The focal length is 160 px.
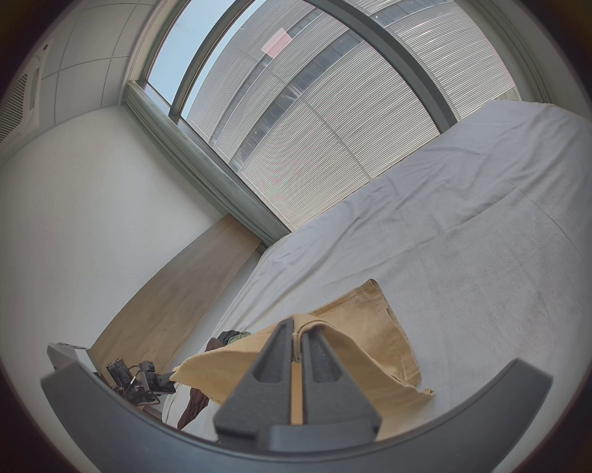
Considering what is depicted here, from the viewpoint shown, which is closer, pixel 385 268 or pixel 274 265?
pixel 385 268

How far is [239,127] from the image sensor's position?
102.2 centimetres

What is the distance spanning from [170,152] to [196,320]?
1396 millimetres

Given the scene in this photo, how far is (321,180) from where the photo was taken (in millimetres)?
1057

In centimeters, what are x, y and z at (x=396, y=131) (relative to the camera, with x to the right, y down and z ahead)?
(58.1, -60.9, 72.7)

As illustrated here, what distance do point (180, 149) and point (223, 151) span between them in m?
0.380

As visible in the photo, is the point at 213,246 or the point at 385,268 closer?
the point at 385,268

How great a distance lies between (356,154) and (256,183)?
0.787 meters

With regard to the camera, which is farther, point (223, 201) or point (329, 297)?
point (223, 201)

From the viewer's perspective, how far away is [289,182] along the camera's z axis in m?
1.146

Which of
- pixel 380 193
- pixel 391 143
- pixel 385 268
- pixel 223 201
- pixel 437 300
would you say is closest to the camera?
pixel 437 300

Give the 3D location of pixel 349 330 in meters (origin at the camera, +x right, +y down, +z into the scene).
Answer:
(0.100, 0.175, 0.264)

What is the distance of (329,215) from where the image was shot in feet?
2.981

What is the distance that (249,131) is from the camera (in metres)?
1.024

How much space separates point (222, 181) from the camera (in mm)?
1141

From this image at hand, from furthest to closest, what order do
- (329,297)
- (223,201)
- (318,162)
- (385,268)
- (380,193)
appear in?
(223,201)
(318,162)
(380,193)
(329,297)
(385,268)

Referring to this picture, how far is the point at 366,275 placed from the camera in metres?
0.361

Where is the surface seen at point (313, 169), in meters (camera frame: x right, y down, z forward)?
(0.122, -0.461, 1.034)

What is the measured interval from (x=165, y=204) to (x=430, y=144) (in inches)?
68.91

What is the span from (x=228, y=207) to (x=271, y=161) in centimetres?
52.5

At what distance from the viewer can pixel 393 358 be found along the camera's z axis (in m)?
0.159

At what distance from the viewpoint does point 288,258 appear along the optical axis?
33.19 inches

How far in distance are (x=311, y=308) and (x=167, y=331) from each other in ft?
2.788
